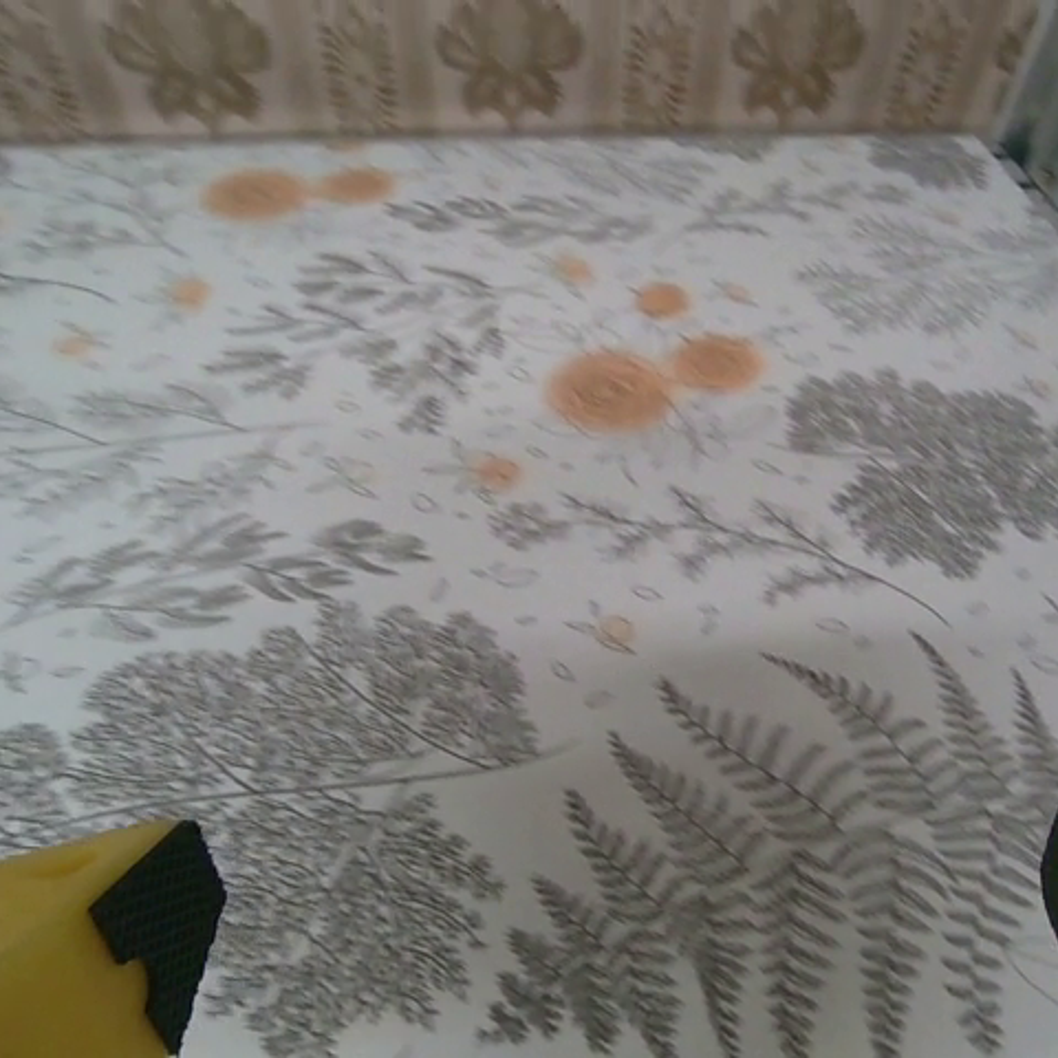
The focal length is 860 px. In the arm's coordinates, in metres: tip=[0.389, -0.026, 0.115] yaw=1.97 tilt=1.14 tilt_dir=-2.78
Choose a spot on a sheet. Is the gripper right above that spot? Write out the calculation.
Sheet: pixel (624, 567)
Going straight down, the gripper lands at: (602, 1037)
Gap right in the picture ≈ 0.006 m
Gap up in the picture ≈ 0.117 m
Picture right, in the arm's axes = (cos(yaw), sin(yaw)) = (cos(1.97), sin(1.97)) = (-0.389, 0.921)
Picture up, in the arm's axes = (-sin(yaw), cos(yaw)) = (-0.921, -0.389)
Move = gap right × picture right + gap up × picture up = 0.006 × (-0.389, 0.921) + 0.117 × (-0.921, -0.389) = (-0.110, -0.040) m
Goal = tip + move = (0.389, -0.026) + (-0.110, -0.040) = (0.279, -0.066) m
Distance to move = √((-0.110)² + (-0.040)²) = 0.117 m
Lined up (within 0.02 m)? 0.117 ≥ 0.02, so no
